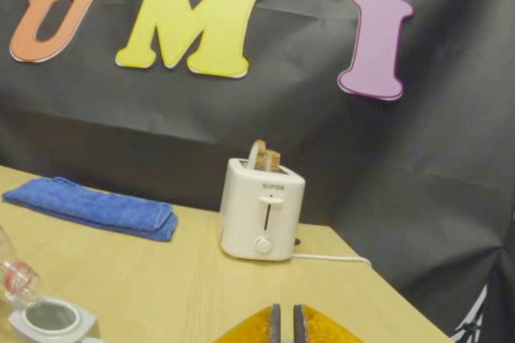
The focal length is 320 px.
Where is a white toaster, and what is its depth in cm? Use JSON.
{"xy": [259, 207], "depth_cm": 53.2}
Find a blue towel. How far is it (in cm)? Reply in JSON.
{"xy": [106, 210], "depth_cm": 56.1}
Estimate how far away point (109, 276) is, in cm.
37.7
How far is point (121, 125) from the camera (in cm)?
70.4
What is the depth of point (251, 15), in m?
0.66
